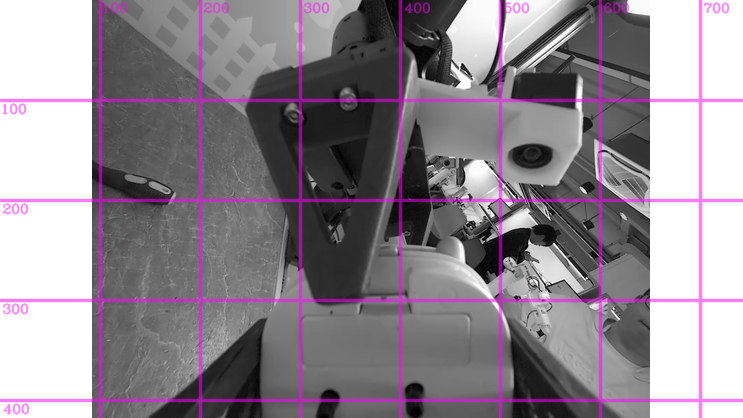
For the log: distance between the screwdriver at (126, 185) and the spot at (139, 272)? roughly 0.101 metres
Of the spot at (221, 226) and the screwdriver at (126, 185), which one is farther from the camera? the spot at (221, 226)
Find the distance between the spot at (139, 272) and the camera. roughly 0.274 metres
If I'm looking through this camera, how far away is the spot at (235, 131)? roughly 0.527 metres
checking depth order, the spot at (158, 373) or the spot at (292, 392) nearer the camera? the spot at (292, 392)
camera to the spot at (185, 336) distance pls roughly 0.276 metres
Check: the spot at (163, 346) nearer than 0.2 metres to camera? no
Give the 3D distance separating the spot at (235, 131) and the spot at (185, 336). roughly 0.397 metres
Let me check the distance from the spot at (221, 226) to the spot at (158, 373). roughly 0.188 metres
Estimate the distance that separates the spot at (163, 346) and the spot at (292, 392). roughly 0.266 metres
